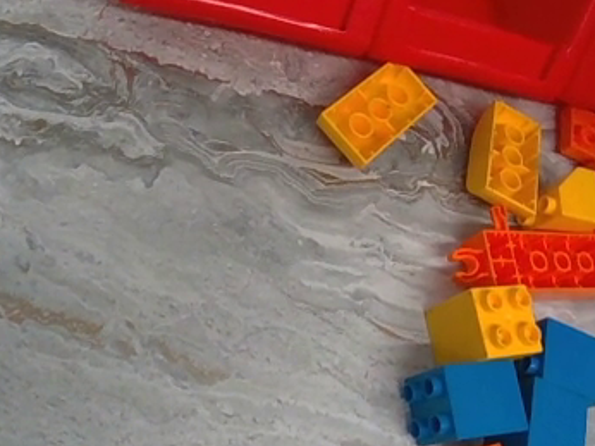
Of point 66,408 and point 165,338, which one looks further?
point 165,338

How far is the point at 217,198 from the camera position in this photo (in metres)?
0.307

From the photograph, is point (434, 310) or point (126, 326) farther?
point (434, 310)

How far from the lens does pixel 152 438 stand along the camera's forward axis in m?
0.255

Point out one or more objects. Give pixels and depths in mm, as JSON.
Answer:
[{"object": "legos", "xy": [547, 262], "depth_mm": 345}]

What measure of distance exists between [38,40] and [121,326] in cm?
13.3

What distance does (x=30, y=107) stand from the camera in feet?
0.947

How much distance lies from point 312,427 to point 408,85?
0.584 ft

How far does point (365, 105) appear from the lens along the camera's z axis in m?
0.338

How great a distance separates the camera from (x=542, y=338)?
0.313m

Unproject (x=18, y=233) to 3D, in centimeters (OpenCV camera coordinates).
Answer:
(-11.0, 0.4, 26.6)

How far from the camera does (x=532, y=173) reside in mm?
362

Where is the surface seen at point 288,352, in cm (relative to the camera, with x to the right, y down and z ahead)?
(-0.4, 5.7, 29.2)

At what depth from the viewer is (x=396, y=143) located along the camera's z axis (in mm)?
362

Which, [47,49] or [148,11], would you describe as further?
[148,11]

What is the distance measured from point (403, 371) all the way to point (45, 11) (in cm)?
23.0

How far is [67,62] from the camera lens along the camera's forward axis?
0.304m

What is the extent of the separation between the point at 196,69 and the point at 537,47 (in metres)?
0.180
